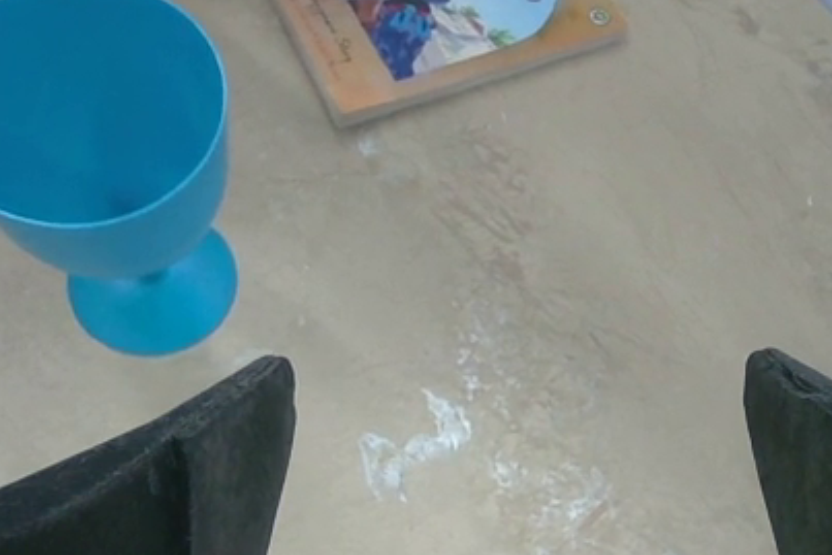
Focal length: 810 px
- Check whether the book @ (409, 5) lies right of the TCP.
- no
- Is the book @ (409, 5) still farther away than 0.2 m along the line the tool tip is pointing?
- yes
